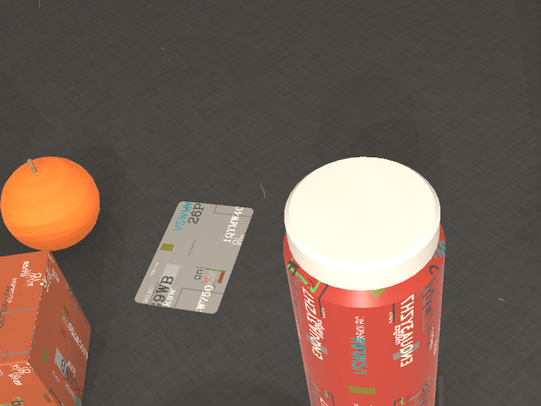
Find the depth of the jar at column 366, row 282. Answer in meters.
=> 0.251
From where this photo was taken, how far away is the card at column 195, row 257? Answer in meters.
=> 0.457
Guess how far the point at column 418, row 337 is from the lens. Answer in meters.
=> 0.281
So how far away from us is the point at column 300, row 268 in this picture? Answer in meters.
=> 0.270
Between the point at column 302, row 397 and the point at column 319, row 321, what's closest to the camera?
=> point at column 319, row 321
camera to the point at column 417, row 308 longer than camera to the point at column 284, row 305?
=> no
Quick one: depth of the point at column 90, row 188? Answer in meters.
=> 0.459
